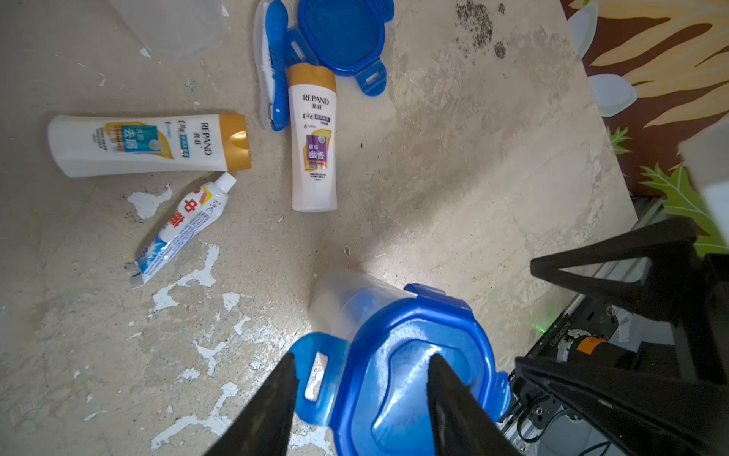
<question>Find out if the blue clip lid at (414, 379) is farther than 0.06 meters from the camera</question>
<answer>yes</answer>
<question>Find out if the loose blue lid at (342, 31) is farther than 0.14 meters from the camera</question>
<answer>yes</answer>
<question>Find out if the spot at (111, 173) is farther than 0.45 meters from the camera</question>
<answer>no</answer>
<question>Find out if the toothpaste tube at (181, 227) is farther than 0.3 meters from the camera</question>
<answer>no</answer>
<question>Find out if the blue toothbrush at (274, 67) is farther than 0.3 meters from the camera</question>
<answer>no</answer>
